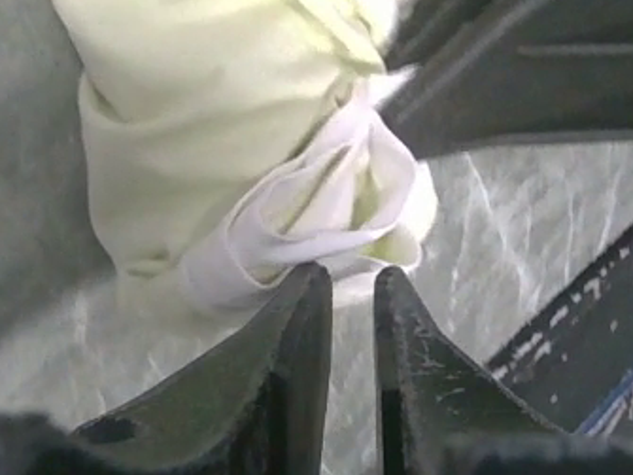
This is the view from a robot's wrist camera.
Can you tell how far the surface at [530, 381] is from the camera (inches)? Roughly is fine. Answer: It's roughly 11 inches from the lens.
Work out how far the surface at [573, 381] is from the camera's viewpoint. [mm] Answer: Looks like 307 millimeters.
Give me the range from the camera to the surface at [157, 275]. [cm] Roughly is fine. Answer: The camera is 17 centimeters from the surface at [157, 275].
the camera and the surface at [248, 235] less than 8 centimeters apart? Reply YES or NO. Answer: NO
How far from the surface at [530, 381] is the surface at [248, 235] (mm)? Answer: It's about 167 millimeters.
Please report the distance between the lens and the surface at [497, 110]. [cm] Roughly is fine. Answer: It's about 18 centimeters away.
